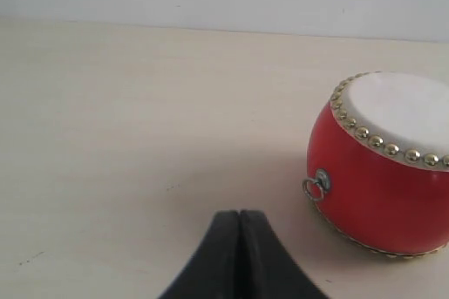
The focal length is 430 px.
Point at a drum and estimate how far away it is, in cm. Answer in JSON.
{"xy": [404, 149], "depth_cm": 28.0}
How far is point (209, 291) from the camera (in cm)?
7.7
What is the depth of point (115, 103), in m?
0.479
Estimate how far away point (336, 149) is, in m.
0.309
